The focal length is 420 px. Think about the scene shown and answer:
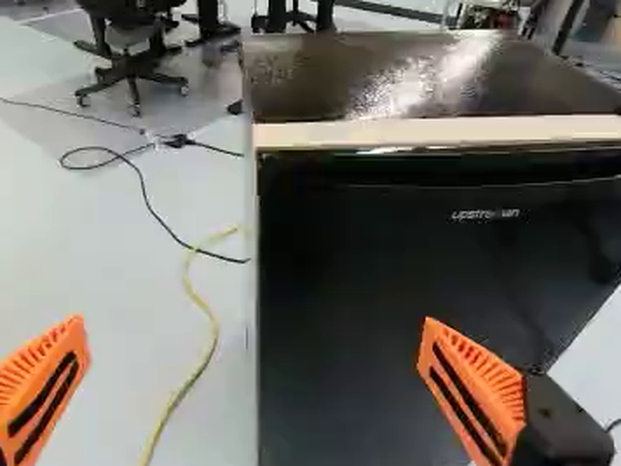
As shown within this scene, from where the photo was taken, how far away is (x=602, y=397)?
116.2 centimetres

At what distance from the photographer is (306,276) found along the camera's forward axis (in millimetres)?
479

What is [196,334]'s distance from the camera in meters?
1.15

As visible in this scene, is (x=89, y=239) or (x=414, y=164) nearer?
(x=414, y=164)

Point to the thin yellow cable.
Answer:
[149,452]

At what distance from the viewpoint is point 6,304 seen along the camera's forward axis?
115.4 centimetres

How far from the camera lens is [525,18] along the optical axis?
9.291ft

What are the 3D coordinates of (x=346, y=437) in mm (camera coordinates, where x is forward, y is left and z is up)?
(766, -62, -372)

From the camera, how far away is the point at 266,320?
0.52 m

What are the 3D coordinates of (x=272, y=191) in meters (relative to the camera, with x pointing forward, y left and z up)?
(0.403, 0.037, 0.040)

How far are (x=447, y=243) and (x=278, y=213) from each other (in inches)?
7.51

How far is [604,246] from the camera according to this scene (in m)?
0.52

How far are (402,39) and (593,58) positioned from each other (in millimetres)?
3197

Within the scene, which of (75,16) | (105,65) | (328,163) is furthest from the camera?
(75,16)

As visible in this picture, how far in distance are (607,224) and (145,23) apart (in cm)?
202.5

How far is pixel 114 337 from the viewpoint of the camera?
110.9 cm

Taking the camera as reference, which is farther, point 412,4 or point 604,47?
point 412,4

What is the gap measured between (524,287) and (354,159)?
11.44 inches
